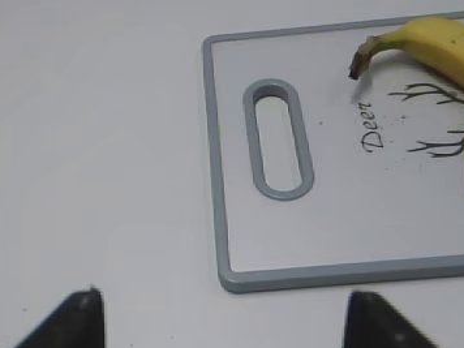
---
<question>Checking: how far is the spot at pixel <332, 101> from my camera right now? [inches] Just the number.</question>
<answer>18.1</answer>
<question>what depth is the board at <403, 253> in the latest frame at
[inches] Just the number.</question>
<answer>14.9</answer>
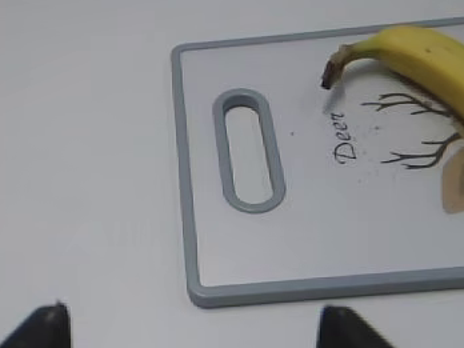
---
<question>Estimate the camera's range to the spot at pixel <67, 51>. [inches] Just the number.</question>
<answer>20.6</answer>
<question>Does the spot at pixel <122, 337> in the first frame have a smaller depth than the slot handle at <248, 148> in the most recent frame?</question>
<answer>Yes.</answer>
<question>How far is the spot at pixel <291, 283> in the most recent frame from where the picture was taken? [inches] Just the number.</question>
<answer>14.7</answer>
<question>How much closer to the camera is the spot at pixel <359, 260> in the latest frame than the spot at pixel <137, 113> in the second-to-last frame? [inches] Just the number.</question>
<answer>3.4</answer>
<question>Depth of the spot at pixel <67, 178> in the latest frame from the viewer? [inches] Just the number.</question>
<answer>17.2</answer>
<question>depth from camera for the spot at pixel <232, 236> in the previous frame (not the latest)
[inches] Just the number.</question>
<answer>15.4</answer>
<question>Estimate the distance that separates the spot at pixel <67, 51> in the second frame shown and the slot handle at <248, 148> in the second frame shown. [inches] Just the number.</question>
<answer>7.2</answer>
